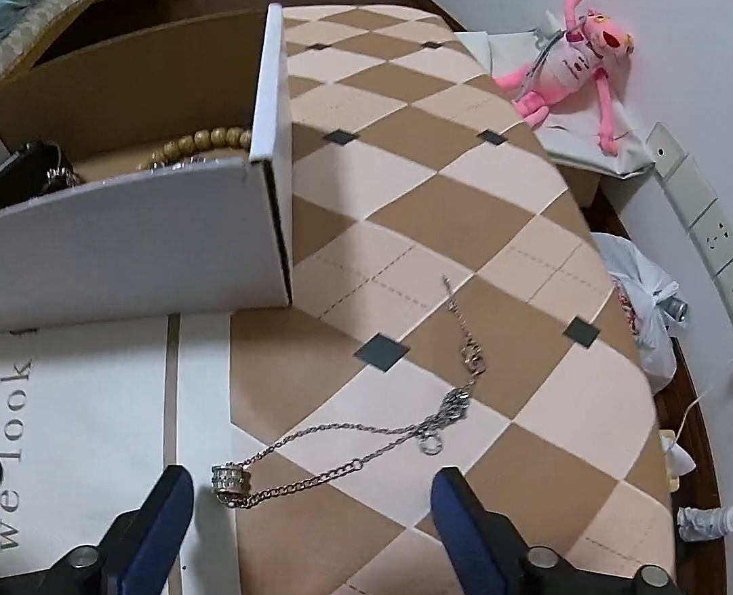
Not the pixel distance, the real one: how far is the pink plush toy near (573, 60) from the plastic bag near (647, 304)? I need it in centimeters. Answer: 44.7 centimetres
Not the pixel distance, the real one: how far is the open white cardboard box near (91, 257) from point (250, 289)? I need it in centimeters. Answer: 5.5 centimetres
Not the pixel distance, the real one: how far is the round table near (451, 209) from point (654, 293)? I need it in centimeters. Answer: 51.5 centimetres
